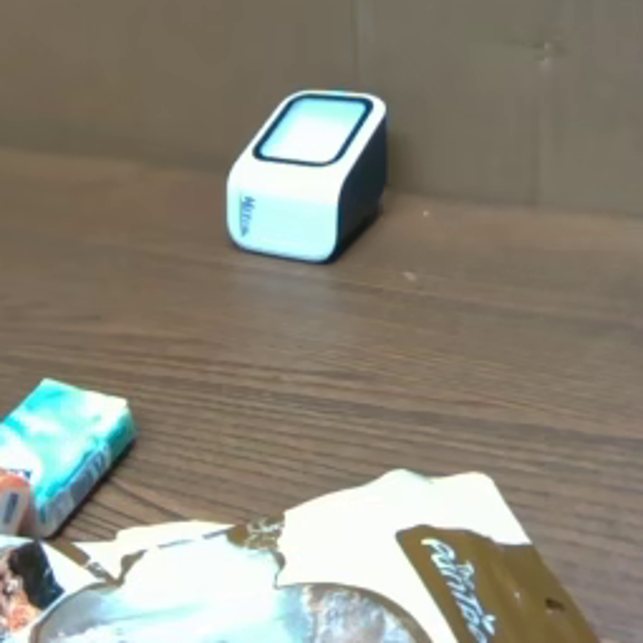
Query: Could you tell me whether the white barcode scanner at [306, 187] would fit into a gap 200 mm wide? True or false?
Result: true
